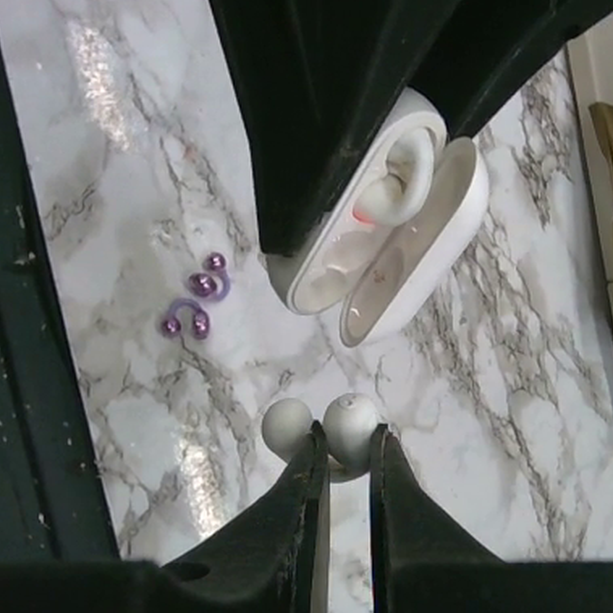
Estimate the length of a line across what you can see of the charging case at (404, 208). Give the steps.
Physical size: about 6.3 cm
Endpoints: (318, 313), (464, 137)
Size in pixels = sqrt((464 - 318)^2 + (313 - 137)^2) = 229 px
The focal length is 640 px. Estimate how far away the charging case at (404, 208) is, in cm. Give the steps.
Distance from the camera = focal length * physical size / size in pixels = 640 * 6.3 / 229 = 17.6 cm
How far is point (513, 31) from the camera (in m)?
0.147
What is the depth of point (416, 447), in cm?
47.0
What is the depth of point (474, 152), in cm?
15.0
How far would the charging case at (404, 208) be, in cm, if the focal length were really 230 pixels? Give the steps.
Distance from the camera = focal length * physical size / size in pixels = 230 * 6.3 / 229 = 6.3 cm
